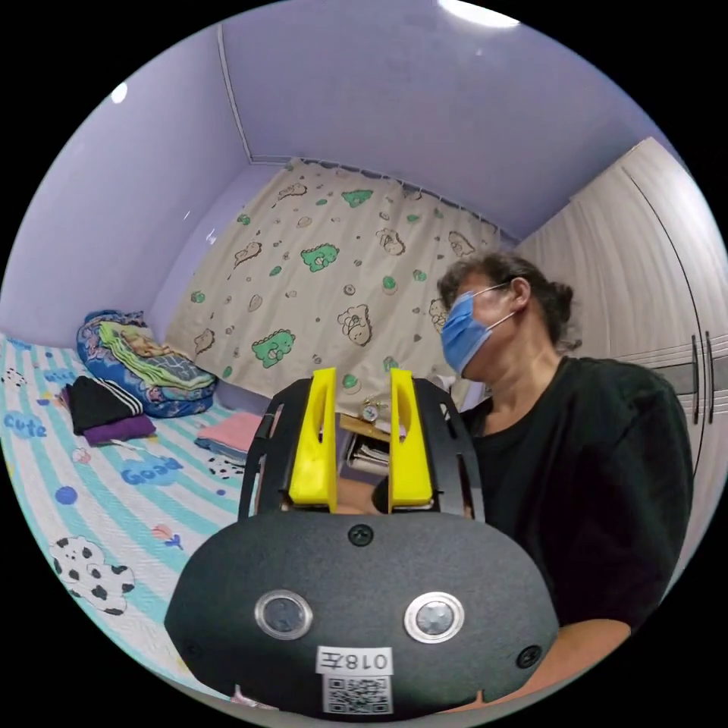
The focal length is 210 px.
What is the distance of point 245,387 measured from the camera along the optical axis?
1.371 m

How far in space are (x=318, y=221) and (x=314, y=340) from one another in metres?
1.064

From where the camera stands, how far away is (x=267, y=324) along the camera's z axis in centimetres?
142.5

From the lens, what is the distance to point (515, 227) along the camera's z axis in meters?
1.715

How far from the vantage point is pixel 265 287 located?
1439 mm

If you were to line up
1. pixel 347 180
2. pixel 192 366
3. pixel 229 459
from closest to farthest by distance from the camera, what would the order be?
pixel 229 459 < pixel 192 366 < pixel 347 180

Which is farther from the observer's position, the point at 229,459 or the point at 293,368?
the point at 293,368

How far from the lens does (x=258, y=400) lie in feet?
4.834

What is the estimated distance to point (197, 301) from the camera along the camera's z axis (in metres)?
1.382

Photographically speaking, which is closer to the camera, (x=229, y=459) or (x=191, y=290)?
(x=229, y=459)

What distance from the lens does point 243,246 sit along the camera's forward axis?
145.4cm

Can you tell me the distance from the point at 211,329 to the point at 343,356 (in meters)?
1.066

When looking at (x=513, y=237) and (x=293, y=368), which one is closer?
(x=293, y=368)

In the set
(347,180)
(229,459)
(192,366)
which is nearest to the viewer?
(229,459)

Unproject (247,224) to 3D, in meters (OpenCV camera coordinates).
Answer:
(-1.061, -1.299, 1.465)

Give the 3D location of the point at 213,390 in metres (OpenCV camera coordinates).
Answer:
(-1.214, 0.165, 1.436)

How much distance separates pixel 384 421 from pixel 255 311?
1220mm

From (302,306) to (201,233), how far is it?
5.061 ft

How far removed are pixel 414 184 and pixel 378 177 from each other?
0.392 metres

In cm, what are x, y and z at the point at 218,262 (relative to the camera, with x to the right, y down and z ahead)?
(-125.4, -90.9, 142.1)

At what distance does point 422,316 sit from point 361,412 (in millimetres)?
867

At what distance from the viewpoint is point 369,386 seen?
1529 mm

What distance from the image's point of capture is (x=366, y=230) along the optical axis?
1.592m
